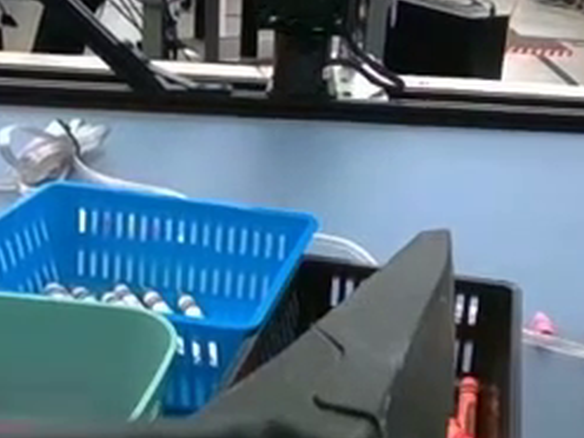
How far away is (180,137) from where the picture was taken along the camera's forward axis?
2.314 feet

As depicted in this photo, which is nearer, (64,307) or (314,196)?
(64,307)

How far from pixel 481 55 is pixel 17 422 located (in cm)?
303.0

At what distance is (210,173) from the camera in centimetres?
63.8

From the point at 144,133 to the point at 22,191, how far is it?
13.8 centimetres

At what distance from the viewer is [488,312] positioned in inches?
14.49

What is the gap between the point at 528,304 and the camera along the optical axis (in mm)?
452

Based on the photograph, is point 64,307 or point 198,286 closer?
point 64,307

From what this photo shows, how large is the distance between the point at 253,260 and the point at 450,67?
2.897 m

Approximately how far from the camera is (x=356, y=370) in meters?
0.069

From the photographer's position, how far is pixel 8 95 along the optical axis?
797 mm

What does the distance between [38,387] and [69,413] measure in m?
0.017

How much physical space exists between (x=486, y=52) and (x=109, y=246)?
9.554 feet

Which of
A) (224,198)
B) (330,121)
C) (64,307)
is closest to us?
(64,307)

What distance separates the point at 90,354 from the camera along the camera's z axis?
13.82 inches

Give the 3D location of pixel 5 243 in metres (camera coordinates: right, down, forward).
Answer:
(-0.138, 0.011, 0.426)

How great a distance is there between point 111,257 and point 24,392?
0.122 meters

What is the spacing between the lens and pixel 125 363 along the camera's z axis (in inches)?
13.67

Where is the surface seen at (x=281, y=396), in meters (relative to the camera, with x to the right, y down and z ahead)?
(0.000, 0.014, 0.066)

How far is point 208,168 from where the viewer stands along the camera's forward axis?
0.643 meters

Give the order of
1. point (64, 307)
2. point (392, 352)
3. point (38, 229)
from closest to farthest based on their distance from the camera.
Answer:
point (392, 352)
point (64, 307)
point (38, 229)

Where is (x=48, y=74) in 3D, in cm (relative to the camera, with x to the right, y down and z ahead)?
(-24.1, -15.0, 84.3)

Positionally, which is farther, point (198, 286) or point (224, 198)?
point (224, 198)
